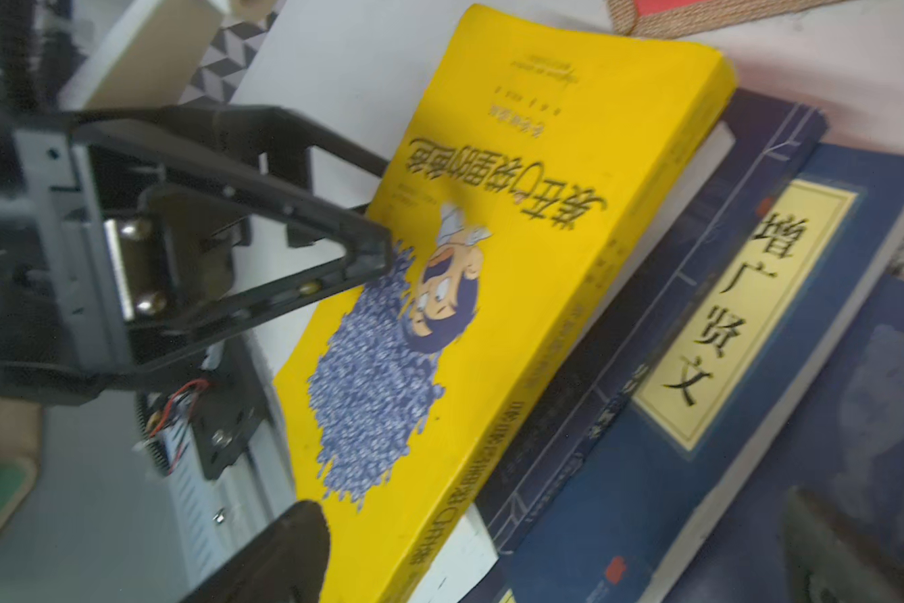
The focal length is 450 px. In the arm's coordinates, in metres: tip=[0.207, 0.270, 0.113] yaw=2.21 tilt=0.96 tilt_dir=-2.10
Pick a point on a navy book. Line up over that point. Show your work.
Navy book: at (776, 127)
Going straight down, the gripper lands at: (621, 500)
Gap right in the picture ≈ 0.067 m
Gap up in the picture ≈ 0.110 m
Picture right, in the arm's axes = (cos(yaw), sin(yaw)) = (cos(2.21), sin(2.21)) = (-0.597, 0.803)
Picture up, in the arm's axes = (-sin(yaw), cos(yaw)) = (-0.803, -0.597)
Move = gap right · picture right + gap up · picture up = 0.067 · (-0.597, 0.803) + 0.110 · (-0.803, -0.597) = (-0.128, -0.012) m
New position = tip + move = (0.207, 0.270) + (-0.128, -0.012) = (0.079, 0.258) m
Distance to move = √((-0.128)² + (-0.012)²) = 0.129 m
Lined up to begin with (within 0.02 m)? 0.129 ≥ 0.02, so no
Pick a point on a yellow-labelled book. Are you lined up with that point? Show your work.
Yellow-labelled book: at (560, 124)
Going straight down, the gripper lands at: (621, 500)
Gap right in the picture ≈ -0.001 m
Gap up in the picture ≈ 0.116 m
Picture right, in the arm's axes = (cos(yaw), sin(yaw)) = (cos(2.21), sin(2.21)) = (-0.597, 0.803)
Picture up, in the arm's axes = (-sin(yaw), cos(yaw)) = (-0.803, -0.597)
Move = gap right · picture right + gap up · picture up = -0.001 · (-0.597, 0.803) + 0.116 · (-0.803, -0.597) = (-0.093, -0.070) m
New position = tip + move = (0.207, 0.270) + (-0.093, -0.070) = (0.114, 0.200) m
Distance to move = √((-0.093)² + (-0.070)²) = 0.116 m
Lined up (within 0.02 m)? 0.116 ≥ 0.02, so no
